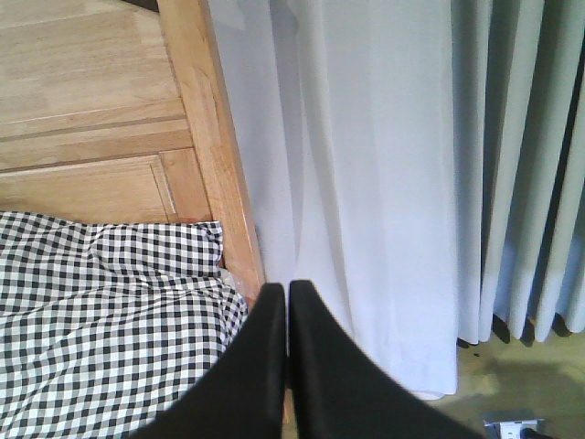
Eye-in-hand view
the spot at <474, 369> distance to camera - 118.9 cm.
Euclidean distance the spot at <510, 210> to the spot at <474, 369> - 43.1 cm.
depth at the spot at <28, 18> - 68.8 cm.
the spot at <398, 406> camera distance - 6.6 cm.
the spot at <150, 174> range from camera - 80.7 cm.
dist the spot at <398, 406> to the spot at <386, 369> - 104.8 cm.
